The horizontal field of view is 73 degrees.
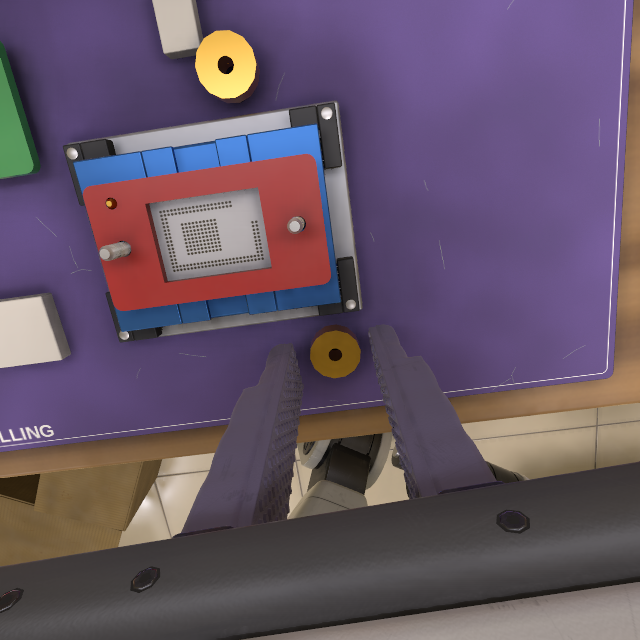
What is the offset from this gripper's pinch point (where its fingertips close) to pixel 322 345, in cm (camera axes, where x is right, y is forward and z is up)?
(-0.6, 0.2, 0.6)

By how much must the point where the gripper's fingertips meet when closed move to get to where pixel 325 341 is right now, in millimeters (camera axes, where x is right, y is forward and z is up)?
(-5, 2, 8)

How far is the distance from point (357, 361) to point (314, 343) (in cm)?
2.3

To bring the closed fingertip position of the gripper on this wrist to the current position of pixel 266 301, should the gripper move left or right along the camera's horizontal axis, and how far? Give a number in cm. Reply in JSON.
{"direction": "left", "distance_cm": 3.2}

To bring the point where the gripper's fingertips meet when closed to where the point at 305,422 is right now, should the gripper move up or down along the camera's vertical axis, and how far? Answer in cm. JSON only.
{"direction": "down", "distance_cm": 4.1}

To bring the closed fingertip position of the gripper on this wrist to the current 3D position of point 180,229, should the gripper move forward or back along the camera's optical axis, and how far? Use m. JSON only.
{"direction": "back", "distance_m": 0.020}

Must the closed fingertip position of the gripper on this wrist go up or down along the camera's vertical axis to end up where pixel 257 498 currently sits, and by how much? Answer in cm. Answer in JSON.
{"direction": "down", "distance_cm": 2.4}

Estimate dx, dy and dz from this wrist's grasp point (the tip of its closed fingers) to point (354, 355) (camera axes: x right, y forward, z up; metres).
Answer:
(0.010, 0.003, 0.001)

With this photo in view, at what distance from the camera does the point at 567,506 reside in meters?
0.066

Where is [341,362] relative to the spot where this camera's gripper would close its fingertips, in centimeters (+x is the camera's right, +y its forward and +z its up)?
(0.3, 0.5, -0.3)

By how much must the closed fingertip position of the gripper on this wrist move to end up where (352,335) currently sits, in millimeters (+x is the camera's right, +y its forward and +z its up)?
(9, 4, 11)

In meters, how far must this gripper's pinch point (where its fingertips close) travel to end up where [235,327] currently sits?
0.055

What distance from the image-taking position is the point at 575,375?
0.228 meters

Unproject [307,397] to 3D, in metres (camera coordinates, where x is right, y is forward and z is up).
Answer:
(-0.007, 0.234, -0.042)

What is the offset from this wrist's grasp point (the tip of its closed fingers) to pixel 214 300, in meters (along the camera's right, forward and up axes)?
(-0.056, -0.008, 0.027)

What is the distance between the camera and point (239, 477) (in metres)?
0.108

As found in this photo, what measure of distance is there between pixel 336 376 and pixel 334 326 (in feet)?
0.082

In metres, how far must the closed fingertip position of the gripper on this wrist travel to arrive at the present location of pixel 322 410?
0.043

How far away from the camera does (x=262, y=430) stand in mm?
130

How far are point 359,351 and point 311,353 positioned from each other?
23mm
